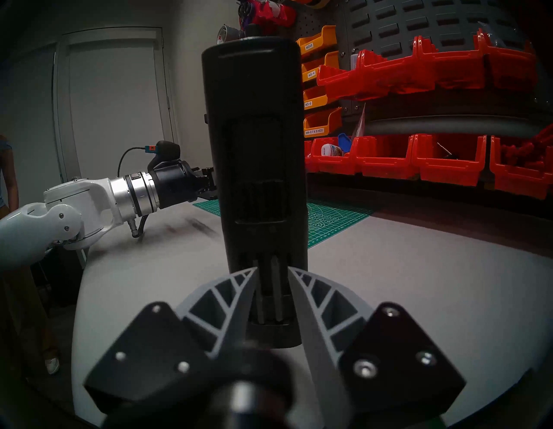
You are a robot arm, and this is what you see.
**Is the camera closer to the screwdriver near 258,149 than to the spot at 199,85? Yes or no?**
yes

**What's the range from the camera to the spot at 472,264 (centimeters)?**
approx. 21.5 centimeters

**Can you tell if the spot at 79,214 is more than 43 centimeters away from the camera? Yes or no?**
no

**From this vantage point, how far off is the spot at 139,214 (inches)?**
approx. 13.0 inches

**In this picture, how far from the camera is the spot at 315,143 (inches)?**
approx. 17.9 inches

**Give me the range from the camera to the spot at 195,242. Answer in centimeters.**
approx. 35.3 centimeters

